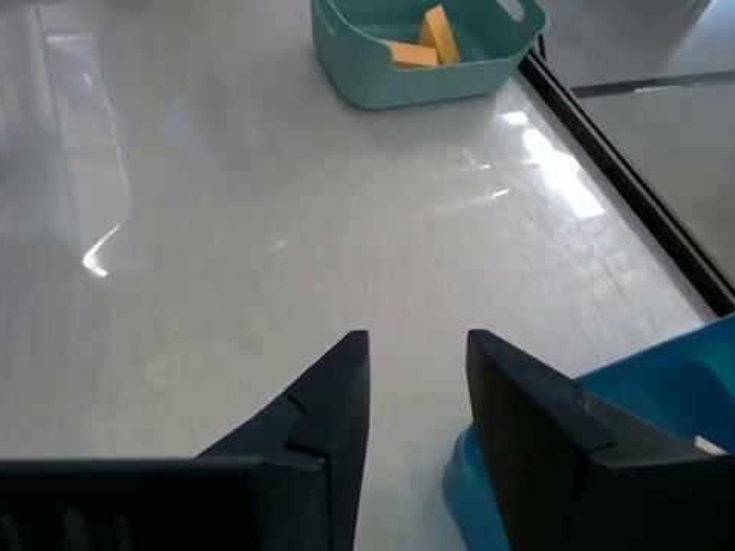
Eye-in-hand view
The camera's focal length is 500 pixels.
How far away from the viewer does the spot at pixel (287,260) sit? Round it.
14 inches

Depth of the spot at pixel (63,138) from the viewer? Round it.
15 inches

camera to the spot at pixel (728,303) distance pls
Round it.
15 inches

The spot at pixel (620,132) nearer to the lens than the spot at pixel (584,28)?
yes

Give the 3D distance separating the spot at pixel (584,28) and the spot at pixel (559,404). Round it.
109 inches

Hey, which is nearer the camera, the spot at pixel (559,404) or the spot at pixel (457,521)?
the spot at pixel (559,404)

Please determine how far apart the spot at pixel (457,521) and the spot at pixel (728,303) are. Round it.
11 inches

